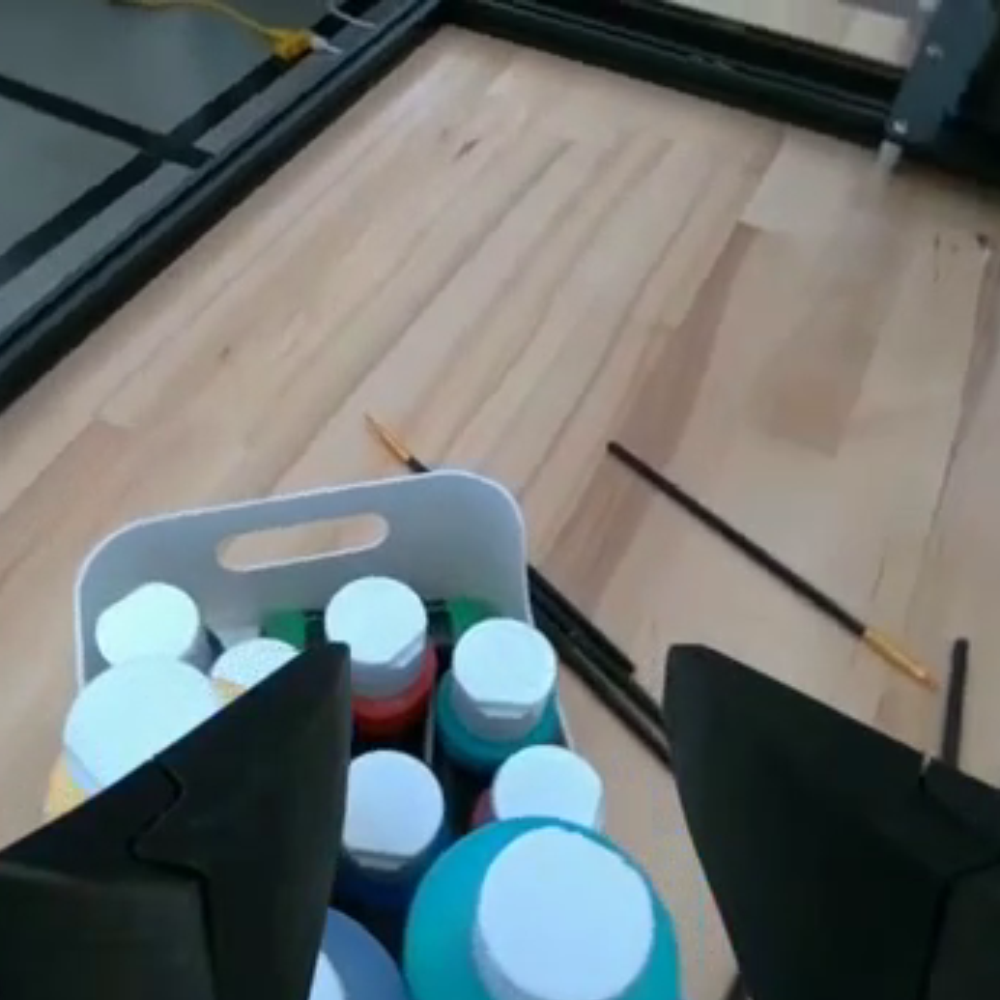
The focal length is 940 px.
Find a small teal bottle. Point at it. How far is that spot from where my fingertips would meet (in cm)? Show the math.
Where the fingertips would meet: pixel (515, 694), depth: about 11.0 cm
Small teal bottle: pixel (540, 960), depth: about 14.0 cm
Forward = object depth - fingertip depth = 14.0 - 11.0 = 3.0 cm
Right of the fingertips: about 0.7 cm
Down from the fingertips: about 4.5 cm
Distance = sqrt(forward^2 + right^2 + down^2) = sqrt(3.0^2 + 0.7^2 + 4.5^2) = 5.5 cm
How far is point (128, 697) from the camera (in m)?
0.163
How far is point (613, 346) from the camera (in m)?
0.463
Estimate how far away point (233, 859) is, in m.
0.065
